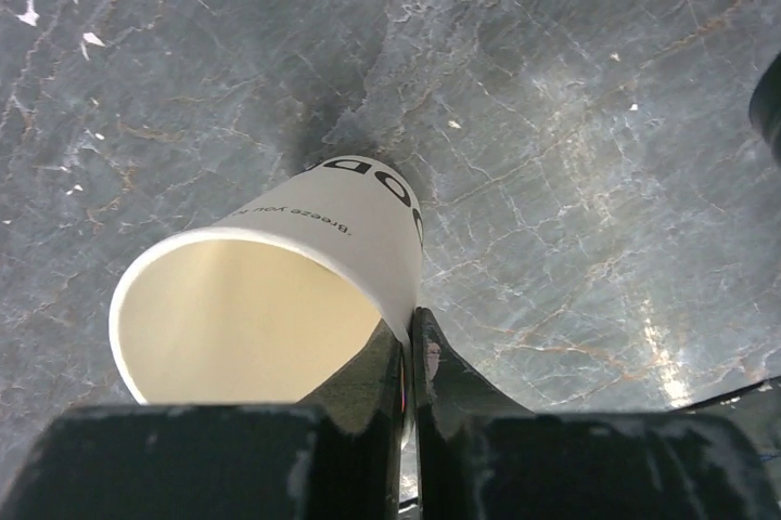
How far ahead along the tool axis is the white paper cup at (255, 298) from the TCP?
21 mm.
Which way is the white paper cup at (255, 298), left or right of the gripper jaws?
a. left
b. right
a. left
